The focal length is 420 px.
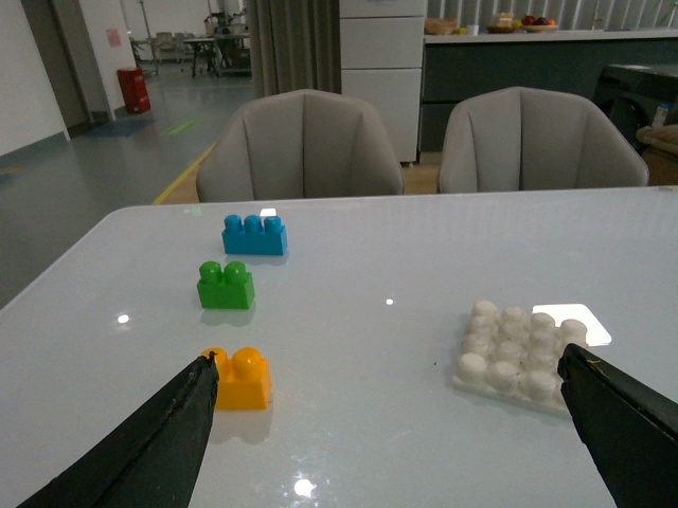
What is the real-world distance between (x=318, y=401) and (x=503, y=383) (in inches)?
7.09

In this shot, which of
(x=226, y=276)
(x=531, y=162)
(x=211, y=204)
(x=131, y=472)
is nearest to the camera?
(x=131, y=472)

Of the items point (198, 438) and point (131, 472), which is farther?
point (198, 438)

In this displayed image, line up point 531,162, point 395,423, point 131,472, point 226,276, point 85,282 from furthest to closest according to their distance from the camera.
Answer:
point 531,162
point 85,282
point 226,276
point 395,423
point 131,472

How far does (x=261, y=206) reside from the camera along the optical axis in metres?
0.847

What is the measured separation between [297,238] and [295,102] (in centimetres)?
47.1

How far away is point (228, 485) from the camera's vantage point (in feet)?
1.131

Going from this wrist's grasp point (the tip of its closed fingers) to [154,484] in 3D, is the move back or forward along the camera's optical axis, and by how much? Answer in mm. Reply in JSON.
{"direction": "back", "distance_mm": 29}

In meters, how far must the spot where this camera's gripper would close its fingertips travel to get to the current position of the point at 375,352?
0.381

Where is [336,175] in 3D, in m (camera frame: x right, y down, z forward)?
(-0.008, -0.204, 1.017)

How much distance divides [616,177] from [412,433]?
2.821 feet

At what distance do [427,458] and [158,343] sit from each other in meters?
0.329

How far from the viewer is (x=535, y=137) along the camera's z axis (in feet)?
3.285

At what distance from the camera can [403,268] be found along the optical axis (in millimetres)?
632

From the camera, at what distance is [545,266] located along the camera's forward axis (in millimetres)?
627

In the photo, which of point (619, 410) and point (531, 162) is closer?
point (619, 410)

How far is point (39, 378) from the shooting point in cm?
45.9

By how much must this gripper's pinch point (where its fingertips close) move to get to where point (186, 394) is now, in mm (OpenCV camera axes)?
(-39, 5, -18)

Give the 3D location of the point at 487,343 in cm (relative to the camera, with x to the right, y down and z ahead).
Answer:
(15.9, 8.9, 45.2)

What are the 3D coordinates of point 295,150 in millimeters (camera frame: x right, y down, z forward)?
(-109, -267, 1035)

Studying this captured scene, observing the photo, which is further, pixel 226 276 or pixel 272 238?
pixel 272 238

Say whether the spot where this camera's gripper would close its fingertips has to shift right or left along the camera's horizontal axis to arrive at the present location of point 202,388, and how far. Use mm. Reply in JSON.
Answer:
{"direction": "left", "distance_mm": 38}

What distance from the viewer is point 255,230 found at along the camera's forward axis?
2.150 ft

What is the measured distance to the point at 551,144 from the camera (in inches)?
39.27

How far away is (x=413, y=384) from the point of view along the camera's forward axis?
0.431 metres

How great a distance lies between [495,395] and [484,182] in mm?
705
